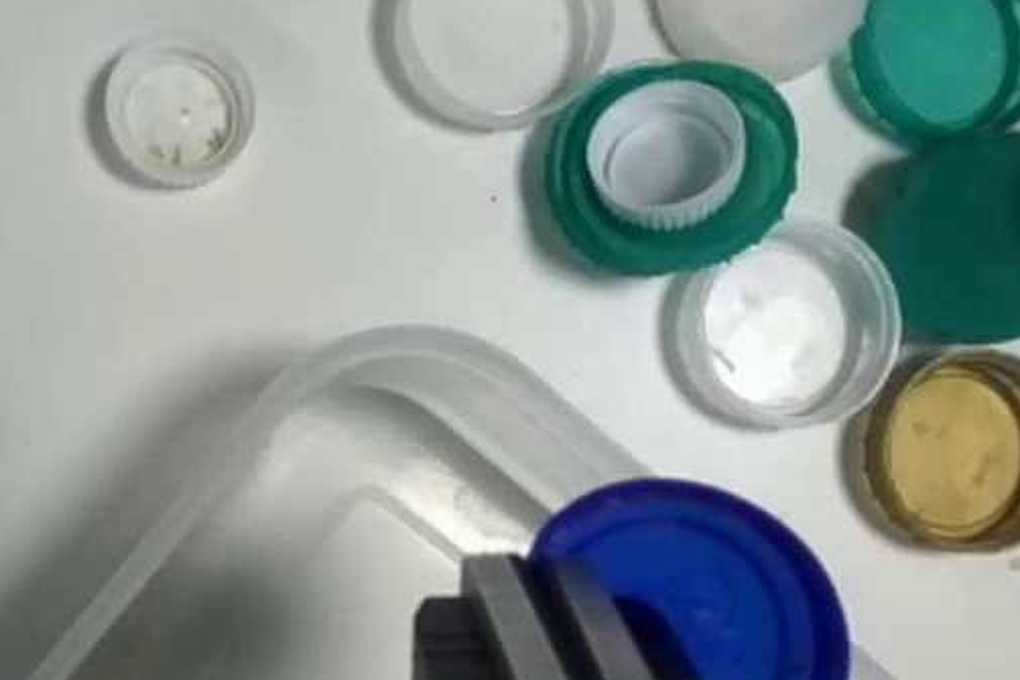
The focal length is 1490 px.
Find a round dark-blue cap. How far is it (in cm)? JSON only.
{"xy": [716, 597], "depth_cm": 17.3}
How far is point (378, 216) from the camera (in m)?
0.278
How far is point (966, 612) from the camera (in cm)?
29.3
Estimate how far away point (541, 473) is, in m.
0.280
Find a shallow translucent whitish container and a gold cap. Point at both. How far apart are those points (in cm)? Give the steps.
Shallow translucent whitish container: at (248, 618), depth ≈ 27.4 cm
Gold cap: at (964, 453), depth ≈ 28.9 cm
Offset in the image plane ≈ 14.2 cm
Depth offset = 28.9 - 27.4 = 1.5 cm
Distance = √(offset in the image plane² + depth offset²) = √(14.2² + 1.5²) = 14.3 cm
